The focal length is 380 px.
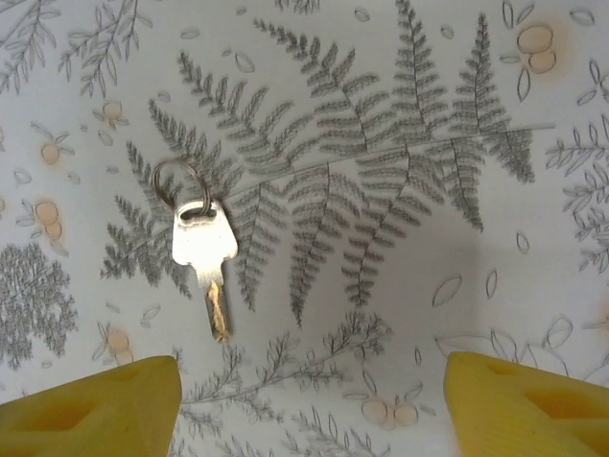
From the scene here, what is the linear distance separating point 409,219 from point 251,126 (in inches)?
2.39

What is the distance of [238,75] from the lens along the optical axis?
125mm

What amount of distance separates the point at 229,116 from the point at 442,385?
11.5cm

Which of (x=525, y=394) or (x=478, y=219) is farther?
(x=478, y=219)

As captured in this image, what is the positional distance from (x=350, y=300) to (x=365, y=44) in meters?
0.08

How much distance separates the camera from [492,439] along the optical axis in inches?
2.81

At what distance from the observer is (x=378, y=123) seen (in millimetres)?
116

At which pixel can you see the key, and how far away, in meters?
(204, 250), 0.137 meters

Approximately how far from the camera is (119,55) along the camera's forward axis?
135mm

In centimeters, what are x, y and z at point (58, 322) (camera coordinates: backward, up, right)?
(-16.0, -4.0, -10.6)

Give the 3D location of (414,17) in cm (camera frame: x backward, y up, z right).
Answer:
(-10.9, 6.2, 3.3)

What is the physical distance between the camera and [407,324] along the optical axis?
4.86 inches

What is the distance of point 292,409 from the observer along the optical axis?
138 millimetres

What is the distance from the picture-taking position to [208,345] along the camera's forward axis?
0.469 feet

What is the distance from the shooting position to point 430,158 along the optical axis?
11.4 cm

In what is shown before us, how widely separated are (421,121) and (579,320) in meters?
0.08

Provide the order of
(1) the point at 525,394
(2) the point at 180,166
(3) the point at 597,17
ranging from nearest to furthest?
(1) the point at 525,394 → (3) the point at 597,17 → (2) the point at 180,166

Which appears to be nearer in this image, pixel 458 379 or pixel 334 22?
pixel 458 379

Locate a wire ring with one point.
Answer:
[178, 183]
